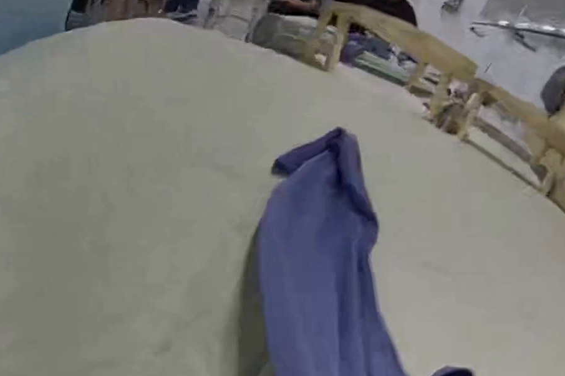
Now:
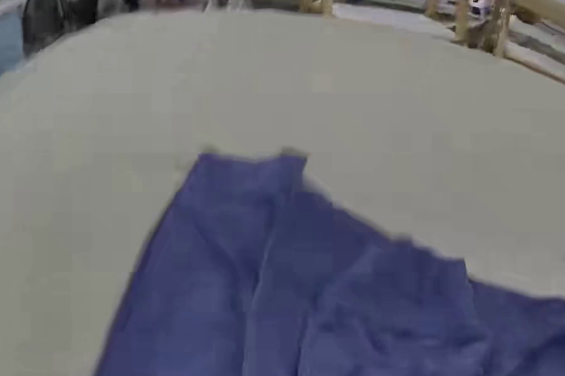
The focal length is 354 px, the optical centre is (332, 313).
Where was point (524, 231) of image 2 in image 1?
[489, 288]
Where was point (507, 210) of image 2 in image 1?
[480, 273]
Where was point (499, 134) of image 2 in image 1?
[471, 216]
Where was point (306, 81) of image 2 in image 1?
hidden
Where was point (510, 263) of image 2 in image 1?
[483, 306]
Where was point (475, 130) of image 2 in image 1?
[457, 212]
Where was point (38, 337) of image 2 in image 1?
[196, 297]
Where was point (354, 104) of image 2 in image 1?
[380, 176]
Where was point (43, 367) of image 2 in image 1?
[208, 321]
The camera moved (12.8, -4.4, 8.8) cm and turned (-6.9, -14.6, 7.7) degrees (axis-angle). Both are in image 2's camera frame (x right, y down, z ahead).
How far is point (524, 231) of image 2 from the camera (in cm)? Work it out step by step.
Same point in image 1: (489, 288)
Lens distortion: too large to triangulate
Depth by eye ≈ 25.3 cm
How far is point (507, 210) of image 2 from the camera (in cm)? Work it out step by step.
Same point in image 1: (480, 273)
Lens distortion: too large to triangulate
Depth by eye ≈ 26.4 cm
